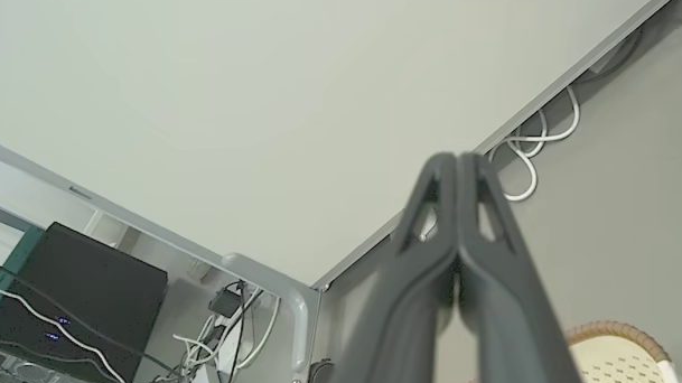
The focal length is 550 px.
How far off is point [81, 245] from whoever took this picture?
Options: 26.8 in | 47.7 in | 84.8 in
84.8 in
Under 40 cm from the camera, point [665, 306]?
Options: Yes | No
No
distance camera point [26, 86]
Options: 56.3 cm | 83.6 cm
83.6 cm
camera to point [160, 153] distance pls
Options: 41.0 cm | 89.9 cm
89.9 cm
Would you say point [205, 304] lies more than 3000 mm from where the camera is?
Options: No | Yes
No
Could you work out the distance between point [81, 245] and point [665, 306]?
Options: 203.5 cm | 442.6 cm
203.5 cm
